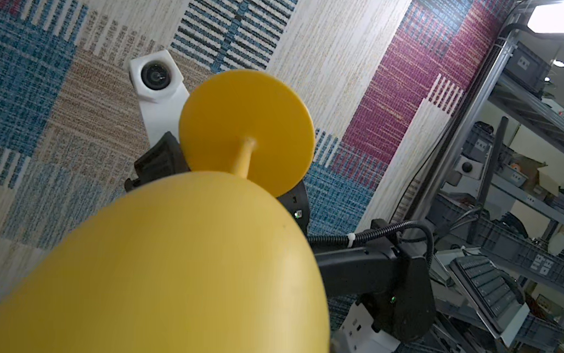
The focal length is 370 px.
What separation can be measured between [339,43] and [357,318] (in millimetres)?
453

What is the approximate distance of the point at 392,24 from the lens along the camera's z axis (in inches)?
27.30

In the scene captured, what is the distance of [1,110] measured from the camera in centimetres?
63.2

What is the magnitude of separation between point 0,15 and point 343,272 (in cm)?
61.2

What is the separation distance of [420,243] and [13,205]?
26.09 inches

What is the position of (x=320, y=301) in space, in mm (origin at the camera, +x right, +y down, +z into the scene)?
(10, 27, 89)

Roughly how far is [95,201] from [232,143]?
587 millimetres

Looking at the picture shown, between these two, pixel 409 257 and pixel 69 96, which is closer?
pixel 409 257

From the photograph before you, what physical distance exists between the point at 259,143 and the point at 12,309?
0.469ft

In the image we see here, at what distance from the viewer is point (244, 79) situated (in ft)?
0.644

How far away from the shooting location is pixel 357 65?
0.708 meters

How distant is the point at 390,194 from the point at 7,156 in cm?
71.2

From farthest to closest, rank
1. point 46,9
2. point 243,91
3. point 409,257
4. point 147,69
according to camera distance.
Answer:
point 46,9 → point 409,257 → point 147,69 → point 243,91

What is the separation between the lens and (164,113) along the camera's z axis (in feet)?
1.011

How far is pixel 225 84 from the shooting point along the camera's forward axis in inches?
7.74

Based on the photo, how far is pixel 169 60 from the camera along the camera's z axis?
1.016 ft

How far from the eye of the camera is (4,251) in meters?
0.708

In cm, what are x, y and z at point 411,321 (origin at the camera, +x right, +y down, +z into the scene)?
(16.2, 16.6, 45.7)

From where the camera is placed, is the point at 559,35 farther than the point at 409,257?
Yes

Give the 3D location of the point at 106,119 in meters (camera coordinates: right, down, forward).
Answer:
(-0.293, -0.095, 0.662)

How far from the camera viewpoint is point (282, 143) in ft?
0.667

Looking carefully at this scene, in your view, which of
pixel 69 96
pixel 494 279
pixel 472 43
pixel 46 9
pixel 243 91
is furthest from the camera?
pixel 494 279

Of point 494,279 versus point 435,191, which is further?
point 494,279
